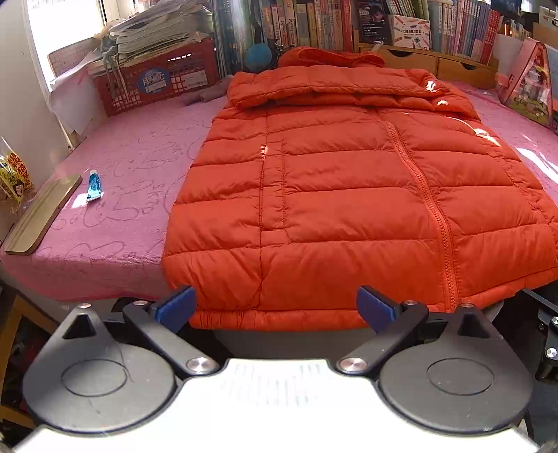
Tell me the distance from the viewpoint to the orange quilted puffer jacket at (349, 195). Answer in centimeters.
21.6 cm
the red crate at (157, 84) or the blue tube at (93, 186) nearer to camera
The blue tube
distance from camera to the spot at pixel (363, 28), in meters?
0.508 m
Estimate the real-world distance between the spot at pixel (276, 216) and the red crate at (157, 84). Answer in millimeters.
625 mm
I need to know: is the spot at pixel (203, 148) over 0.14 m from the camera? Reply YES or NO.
YES
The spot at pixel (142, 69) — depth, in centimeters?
54.2 cm
